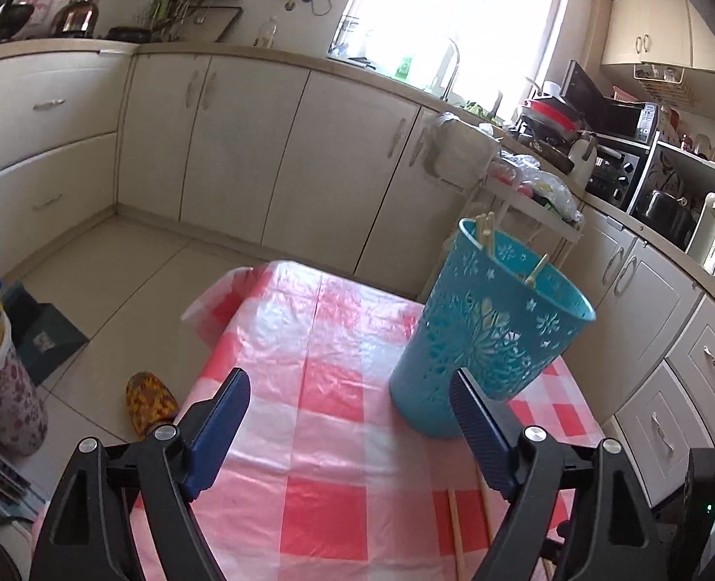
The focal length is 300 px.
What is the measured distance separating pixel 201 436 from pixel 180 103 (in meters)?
1.16

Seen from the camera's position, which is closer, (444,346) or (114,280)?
(444,346)

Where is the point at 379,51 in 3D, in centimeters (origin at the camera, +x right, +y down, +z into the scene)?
(12.3, -119.0, 114.0)

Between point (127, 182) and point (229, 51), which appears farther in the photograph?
point (127, 182)

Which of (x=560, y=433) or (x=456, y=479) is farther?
(x=560, y=433)

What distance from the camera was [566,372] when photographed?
1.300 feet

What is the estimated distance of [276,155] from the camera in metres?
0.91

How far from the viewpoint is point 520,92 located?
119.0cm

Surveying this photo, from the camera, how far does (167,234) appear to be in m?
1.04

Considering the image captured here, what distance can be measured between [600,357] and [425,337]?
87.9 cm

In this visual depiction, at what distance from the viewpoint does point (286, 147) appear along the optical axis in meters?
0.89

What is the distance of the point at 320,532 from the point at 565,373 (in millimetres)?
443

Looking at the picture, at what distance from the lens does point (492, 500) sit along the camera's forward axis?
0.622 feet

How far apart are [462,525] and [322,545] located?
0.11 meters

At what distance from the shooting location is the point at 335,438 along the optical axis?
0.20 metres

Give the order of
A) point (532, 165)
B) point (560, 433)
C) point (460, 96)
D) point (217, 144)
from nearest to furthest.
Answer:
point (560, 433) < point (532, 165) < point (217, 144) < point (460, 96)

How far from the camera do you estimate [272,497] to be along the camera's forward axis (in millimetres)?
147

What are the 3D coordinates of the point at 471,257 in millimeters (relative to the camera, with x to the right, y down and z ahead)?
(71, -21, 177)

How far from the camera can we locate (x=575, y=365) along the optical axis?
798 millimetres

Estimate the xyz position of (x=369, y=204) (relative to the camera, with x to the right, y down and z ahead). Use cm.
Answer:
(4.2, -29.3, 99.2)

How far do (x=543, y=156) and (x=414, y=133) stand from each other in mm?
515

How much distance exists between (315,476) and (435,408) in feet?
0.35

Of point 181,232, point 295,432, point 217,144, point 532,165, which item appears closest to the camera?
point 295,432
